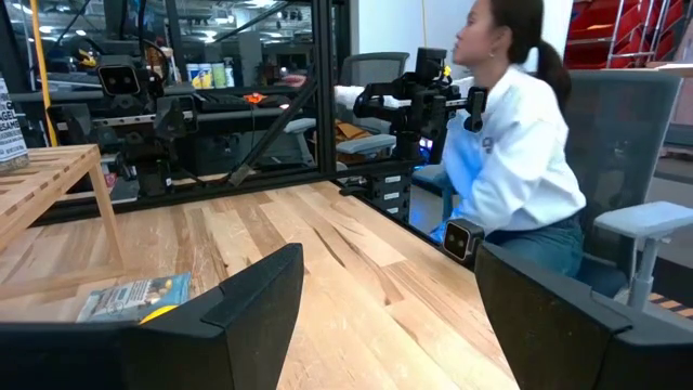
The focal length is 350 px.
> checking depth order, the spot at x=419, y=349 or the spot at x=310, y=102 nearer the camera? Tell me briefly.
The spot at x=419, y=349, I think.
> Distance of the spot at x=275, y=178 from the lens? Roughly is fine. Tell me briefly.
Estimated at 31 inches.
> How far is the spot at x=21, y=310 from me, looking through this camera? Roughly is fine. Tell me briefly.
Roughly 16 inches from the viewpoint.
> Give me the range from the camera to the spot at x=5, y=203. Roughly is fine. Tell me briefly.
About 9 inches from the camera.
